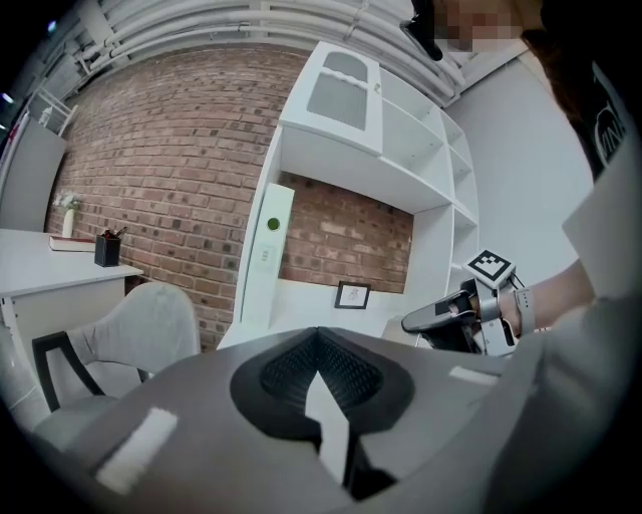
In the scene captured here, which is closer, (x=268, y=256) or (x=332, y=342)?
(x=332, y=342)

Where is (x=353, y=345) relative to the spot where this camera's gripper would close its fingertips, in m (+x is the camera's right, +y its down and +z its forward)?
(0.013, 0.000, -0.031)

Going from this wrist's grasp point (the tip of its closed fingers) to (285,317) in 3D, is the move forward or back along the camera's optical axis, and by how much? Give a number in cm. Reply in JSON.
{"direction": "forward", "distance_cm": 29.5}

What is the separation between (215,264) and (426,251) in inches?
36.75

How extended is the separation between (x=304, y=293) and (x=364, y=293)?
0.854 ft

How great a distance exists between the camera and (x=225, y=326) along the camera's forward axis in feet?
1.88

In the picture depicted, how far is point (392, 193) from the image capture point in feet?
1.89

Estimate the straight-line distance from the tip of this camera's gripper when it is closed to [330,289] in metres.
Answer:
0.51

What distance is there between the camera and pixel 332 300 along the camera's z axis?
0.60m

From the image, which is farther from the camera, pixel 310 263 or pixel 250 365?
pixel 310 263

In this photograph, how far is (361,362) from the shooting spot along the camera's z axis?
6.5 cm

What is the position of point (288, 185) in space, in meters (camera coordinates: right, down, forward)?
(-0.131, -0.307, 0.633)

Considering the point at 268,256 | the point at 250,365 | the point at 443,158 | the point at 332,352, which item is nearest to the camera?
the point at 250,365

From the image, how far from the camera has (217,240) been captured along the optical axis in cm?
56.4

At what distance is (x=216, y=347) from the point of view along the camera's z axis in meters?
0.56

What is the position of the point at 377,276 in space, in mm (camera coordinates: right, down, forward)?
(314, 119, 759)

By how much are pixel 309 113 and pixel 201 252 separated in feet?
2.10

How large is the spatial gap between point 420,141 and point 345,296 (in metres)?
0.83

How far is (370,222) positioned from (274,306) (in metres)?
0.60

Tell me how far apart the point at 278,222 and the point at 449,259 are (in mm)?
640

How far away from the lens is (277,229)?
308 millimetres

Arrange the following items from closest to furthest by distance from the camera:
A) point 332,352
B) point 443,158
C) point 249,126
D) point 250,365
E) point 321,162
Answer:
point 250,365 < point 332,352 < point 321,162 < point 443,158 < point 249,126

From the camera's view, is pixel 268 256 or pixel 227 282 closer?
pixel 268 256

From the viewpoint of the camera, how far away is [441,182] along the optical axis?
53.9cm

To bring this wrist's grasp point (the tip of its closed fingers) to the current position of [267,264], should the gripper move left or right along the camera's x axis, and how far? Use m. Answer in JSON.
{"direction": "left", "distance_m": 0.112}

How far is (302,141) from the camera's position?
1.242ft

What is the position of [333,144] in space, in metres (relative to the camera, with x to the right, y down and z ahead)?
(0.044, -0.312, 0.373)
